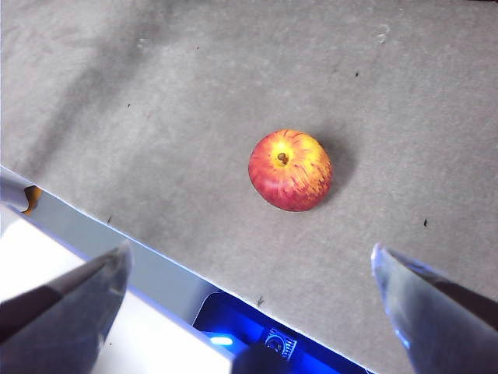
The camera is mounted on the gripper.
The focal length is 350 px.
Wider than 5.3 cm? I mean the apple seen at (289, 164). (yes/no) Yes
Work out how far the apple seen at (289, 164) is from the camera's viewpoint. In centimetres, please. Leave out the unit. 29.6
